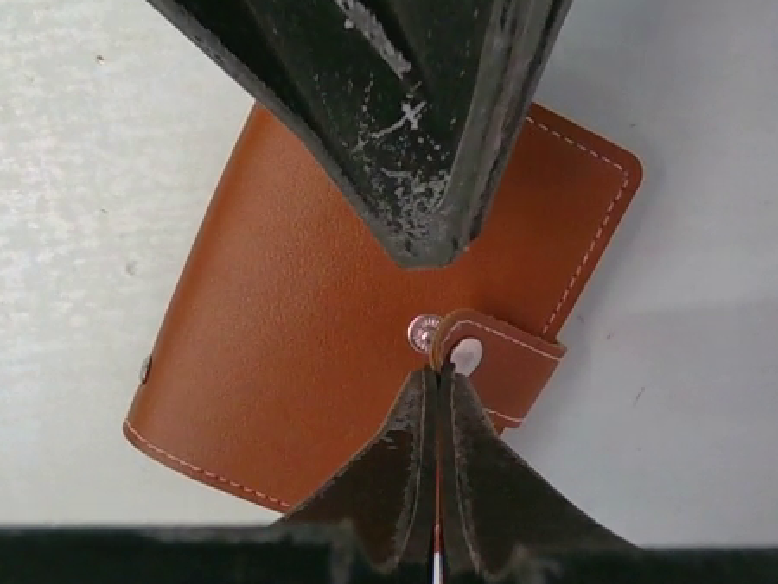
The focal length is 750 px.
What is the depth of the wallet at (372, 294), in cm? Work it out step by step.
Physical span ~ 7.9 cm
Edges: (205, 220), (551, 374)
Apparent span = sqrt((551 - 205)**2 + (374 - 220)**2) = 379 px
Depth = focal length * physical span / apparent span = 750 * 7.9 / 379 = 15.6 cm
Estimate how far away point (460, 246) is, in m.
0.12
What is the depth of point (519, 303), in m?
0.16
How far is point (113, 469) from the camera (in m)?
0.18
